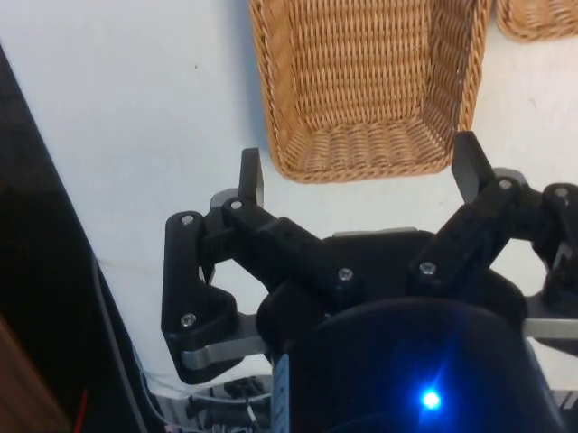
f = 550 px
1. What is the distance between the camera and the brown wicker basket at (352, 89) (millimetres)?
The depth of the brown wicker basket at (352, 89) is 568mm.
